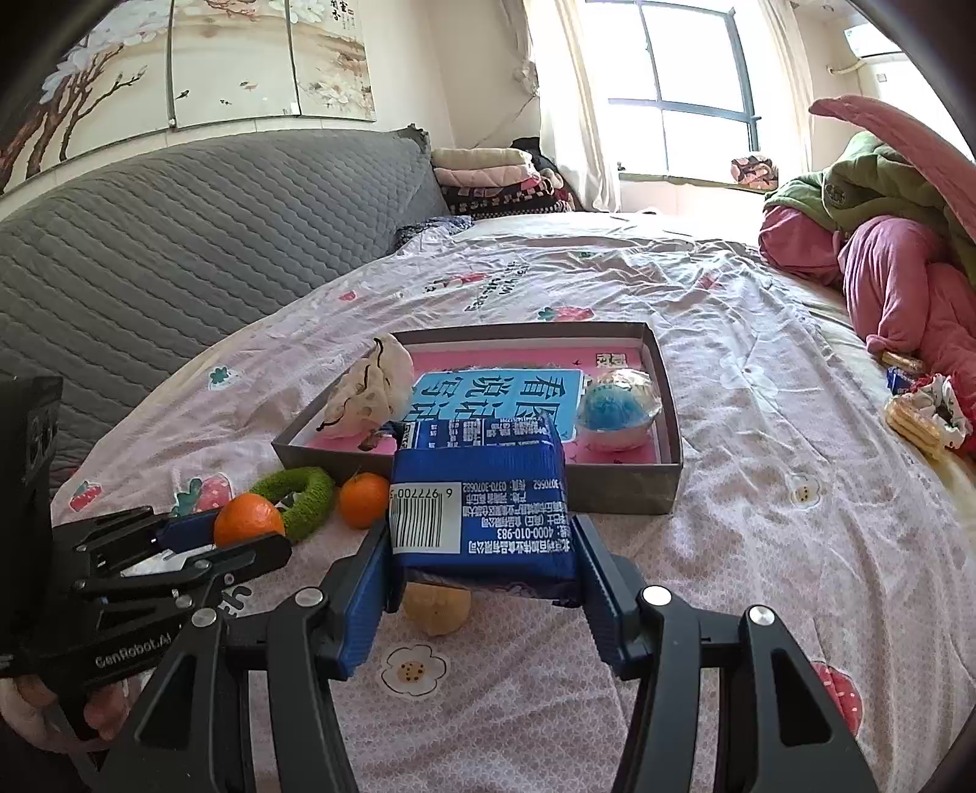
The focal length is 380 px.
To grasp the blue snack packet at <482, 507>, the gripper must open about 5 centimetres.
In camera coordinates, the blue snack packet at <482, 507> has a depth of 10 centimetres.
